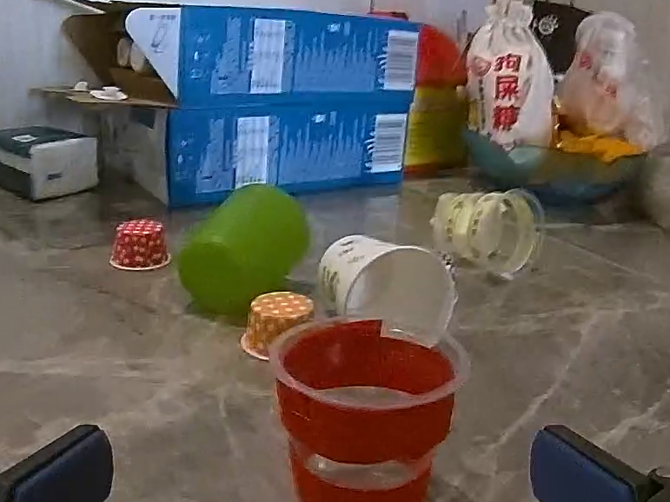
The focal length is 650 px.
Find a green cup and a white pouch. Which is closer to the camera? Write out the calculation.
Green cup: at (244, 247), depth ≈ 42.2 cm
White pouch: at (509, 84), depth ≈ 71.2 cm
Compare the depths: 42.2 < 71.2
Closer to the camera: green cup
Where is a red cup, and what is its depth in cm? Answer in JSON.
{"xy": [366, 436], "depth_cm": 22.1}
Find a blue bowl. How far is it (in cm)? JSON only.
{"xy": [555, 171], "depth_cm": 70.4}
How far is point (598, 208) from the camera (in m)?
0.767
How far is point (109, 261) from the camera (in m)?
0.515
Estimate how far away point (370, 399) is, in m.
0.271
